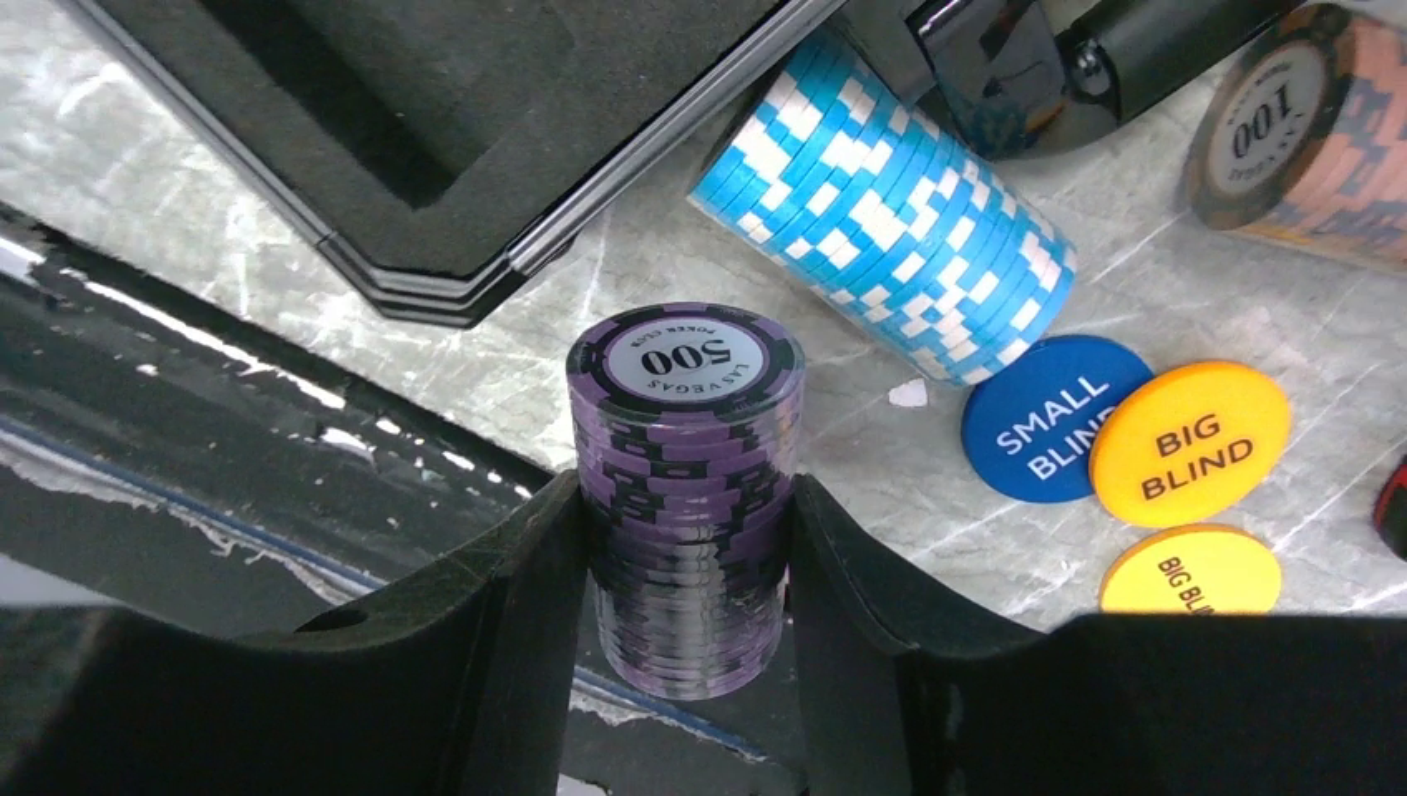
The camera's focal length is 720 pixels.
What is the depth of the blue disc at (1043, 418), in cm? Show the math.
Physical size ≈ 4.7 cm
Endpoints: (1006, 493), (1086, 336)
Size in pixels = √((1086 − 1006)² + (493 − 336)²) = 176 px
Depth = focal length × physical size ÷ size in pixels = 720 × 4.7 ÷ 176 = 19.2 cm
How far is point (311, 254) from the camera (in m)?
0.179
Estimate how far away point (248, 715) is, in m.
0.045
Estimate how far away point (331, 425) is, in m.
0.203
